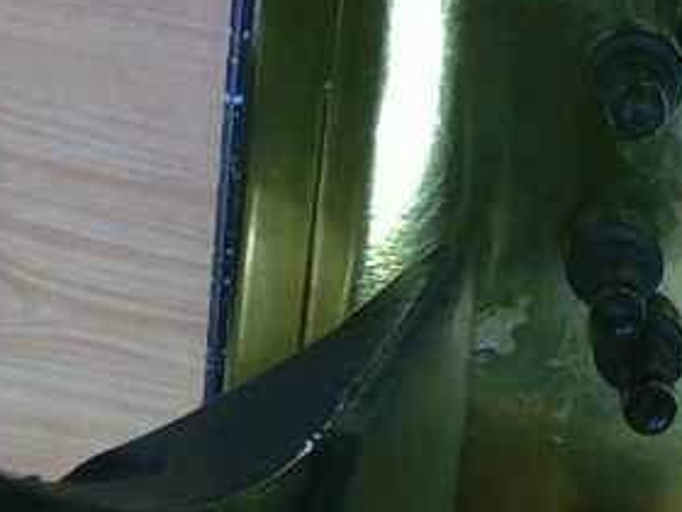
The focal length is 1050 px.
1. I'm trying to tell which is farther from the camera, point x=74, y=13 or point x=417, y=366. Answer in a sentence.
Point x=74, y=13 is the more distant one.
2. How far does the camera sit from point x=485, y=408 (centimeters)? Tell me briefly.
18.4 centimeters from the camera.
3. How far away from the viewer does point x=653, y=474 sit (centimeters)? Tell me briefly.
Approximately 18.3 centimeters.
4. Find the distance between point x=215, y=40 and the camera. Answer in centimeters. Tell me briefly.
About 17.3 centimeters from the camera.
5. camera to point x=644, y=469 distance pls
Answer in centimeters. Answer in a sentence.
It's 18.3 centimeters away.
